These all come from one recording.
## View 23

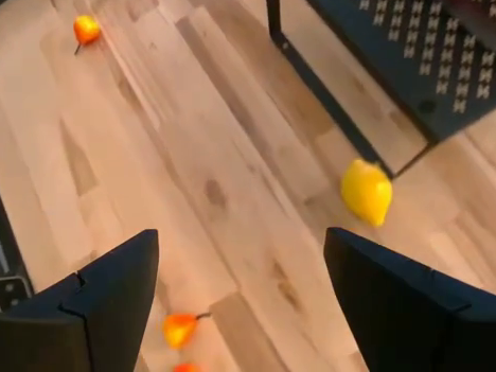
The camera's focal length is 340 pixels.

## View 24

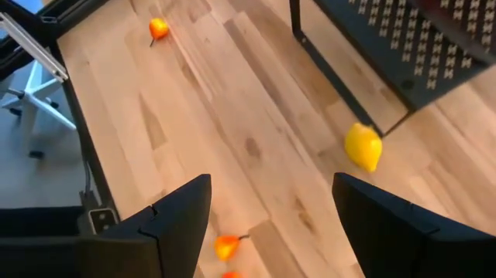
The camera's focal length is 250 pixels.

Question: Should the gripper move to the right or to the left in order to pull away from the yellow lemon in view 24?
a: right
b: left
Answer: b

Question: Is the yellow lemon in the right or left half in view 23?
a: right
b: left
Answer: a

